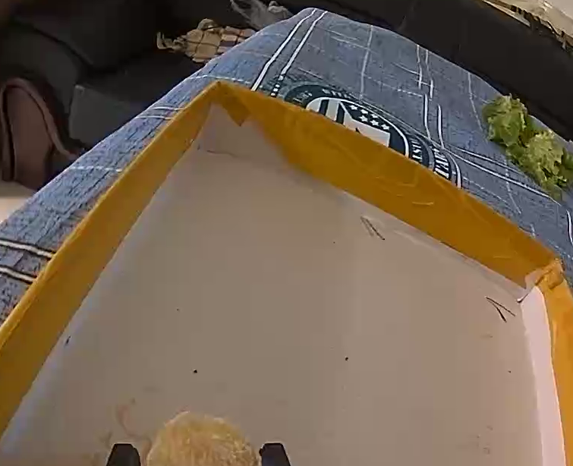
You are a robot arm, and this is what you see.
Q1. i need the depth for the spot at pixel (322, 162)
A1. 25.7 centimetres.

Q2. So how far away from us is the black sofa at pixel (353, 0) in this picture?
A2. 133.6 centimetres.

Q3. Please tell me the depth of the spot at pixel (344, 422) as seen from the camera.
A3. 16.3 centimetres.

Q4. Estimate how far from the lens the spot at pixel (231, 164) is.
A4. 24.2 centimetres.

Q5. What depth would a depth sensor at the camera report for the spot at pixel (231, 429)?
A5. 10.4 centimetres.

Q6. How far does the spot at pixel (181, 439) lie from the point of view of this shot?
A6. 9.7 centimetres.

